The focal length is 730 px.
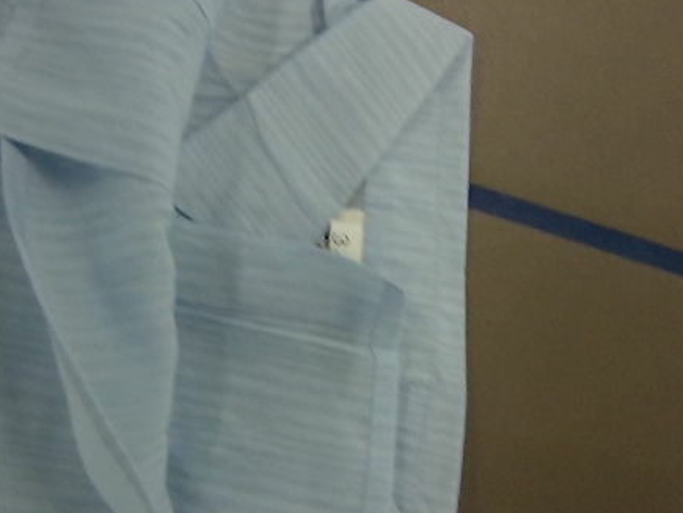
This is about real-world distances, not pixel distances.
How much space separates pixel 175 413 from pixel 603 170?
0.624 feet

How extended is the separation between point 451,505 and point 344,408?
4.9cm

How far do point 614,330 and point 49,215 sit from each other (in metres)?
0.21

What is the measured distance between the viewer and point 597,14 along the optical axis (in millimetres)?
309

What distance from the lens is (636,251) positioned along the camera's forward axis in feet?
0.97

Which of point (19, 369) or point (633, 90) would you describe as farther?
point (633, 90)

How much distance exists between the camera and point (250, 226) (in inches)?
9.76

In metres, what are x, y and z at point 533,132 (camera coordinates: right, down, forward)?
(0.075, -0.049, 0.291)

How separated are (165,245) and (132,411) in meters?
0.05

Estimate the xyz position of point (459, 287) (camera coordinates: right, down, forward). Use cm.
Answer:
(4.3, 1.1, 26.9)

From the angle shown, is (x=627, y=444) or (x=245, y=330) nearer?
(x=245, y=330)

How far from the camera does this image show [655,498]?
280 mm

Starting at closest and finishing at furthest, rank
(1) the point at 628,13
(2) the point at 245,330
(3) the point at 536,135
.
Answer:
1. (2) the point at 245,330
2. (3) the point at 536,135
3. (1) the point at 628,13

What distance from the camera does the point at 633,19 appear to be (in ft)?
1.03

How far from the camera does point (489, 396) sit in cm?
26.8

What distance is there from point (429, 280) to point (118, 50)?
0.14m

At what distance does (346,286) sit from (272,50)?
0.299 feet

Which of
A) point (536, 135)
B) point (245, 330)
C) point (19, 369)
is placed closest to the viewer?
point (19, 369)

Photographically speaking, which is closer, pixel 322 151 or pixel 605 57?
pixel 322 151

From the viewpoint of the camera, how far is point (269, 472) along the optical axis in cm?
23.9

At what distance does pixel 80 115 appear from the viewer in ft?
0.77

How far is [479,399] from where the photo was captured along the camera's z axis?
26.7 cm

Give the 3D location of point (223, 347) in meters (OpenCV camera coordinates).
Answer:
(-0.039, 0.030, 0.241)
